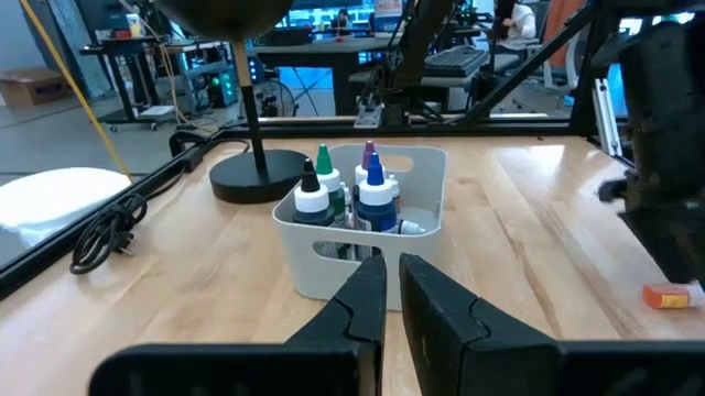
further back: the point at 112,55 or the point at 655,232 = point at 112,55
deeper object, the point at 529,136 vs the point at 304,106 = point at 304,106
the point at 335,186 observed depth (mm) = 318
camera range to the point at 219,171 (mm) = 541
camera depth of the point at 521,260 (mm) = 356
